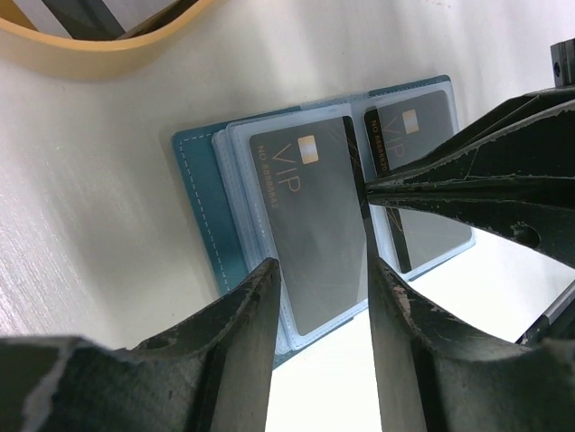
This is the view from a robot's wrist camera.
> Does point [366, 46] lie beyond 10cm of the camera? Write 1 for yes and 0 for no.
1
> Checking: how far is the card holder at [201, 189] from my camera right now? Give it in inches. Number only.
6.0
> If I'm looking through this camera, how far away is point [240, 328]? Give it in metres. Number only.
0.084
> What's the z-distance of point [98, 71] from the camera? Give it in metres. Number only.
0.121
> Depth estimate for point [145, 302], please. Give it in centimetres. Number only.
14.9
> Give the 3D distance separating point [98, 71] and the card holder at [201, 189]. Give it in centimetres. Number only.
5.1
